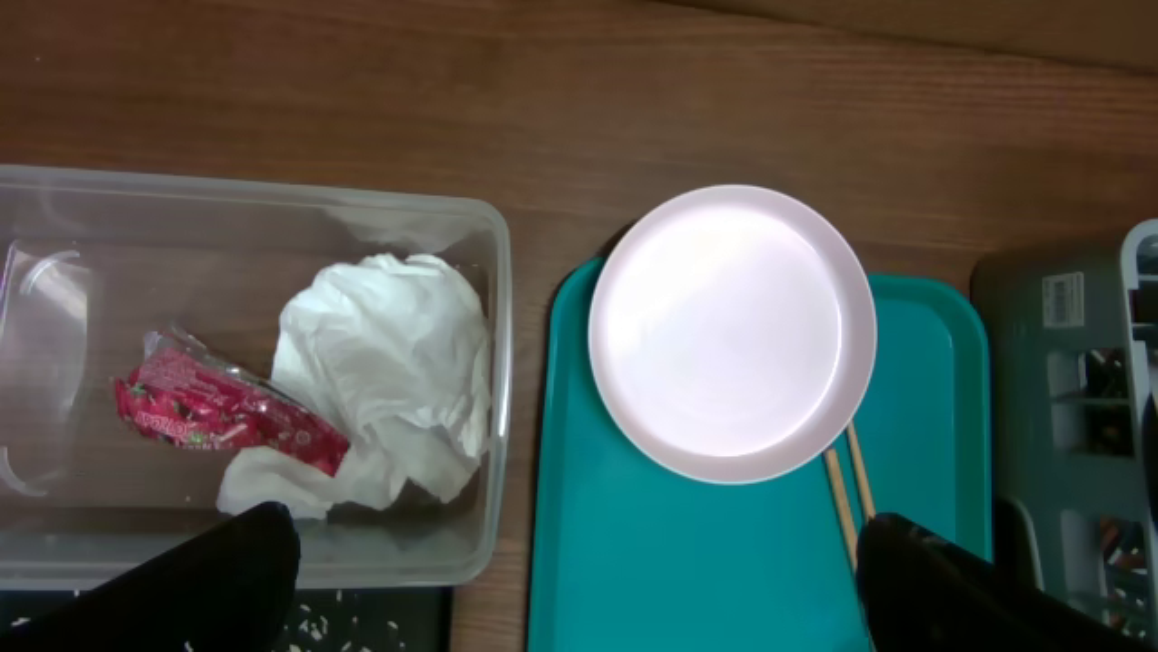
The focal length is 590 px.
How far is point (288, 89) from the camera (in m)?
0.385
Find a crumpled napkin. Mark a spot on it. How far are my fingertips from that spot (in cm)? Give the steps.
Where the fingertips would meet: at (575, 537), depth ≈ 9.5 cm
Crumpled napkin: at (389, 390), depth ≈ 34.4 cm
Forward = object depth - fingertip depth = 34.4 - 9.5 = 24.9 cm
Right of the fingertips ≈ -11.1 cm
Down from the fingertips ≈ 0.2 cm
Straight-line distance = sqrt(forward^2 + right^2 + down^2) = sqrt(24.9^2 + (-11.1)^2 + 0.2^2) = 27.3 cm
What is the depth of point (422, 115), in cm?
39.4
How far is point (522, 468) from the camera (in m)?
0.376
